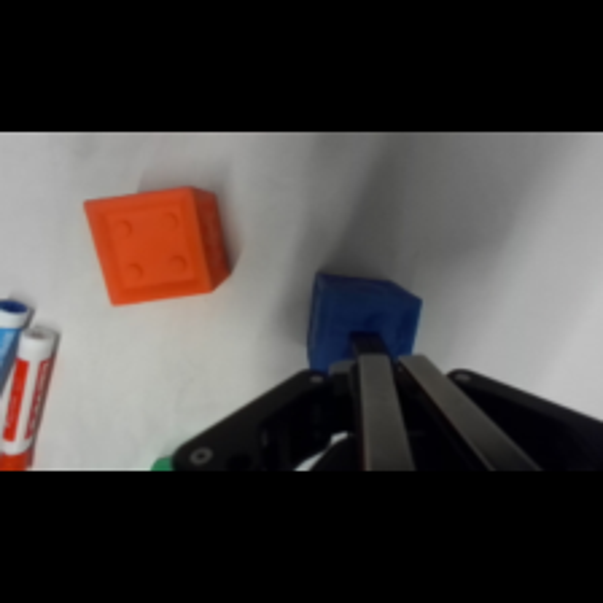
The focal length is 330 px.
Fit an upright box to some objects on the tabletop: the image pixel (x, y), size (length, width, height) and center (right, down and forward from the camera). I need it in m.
1. orange cube: [152, 246], [0.057, 0.053, 0.049], [-0.075, -0.032, 0.190] m

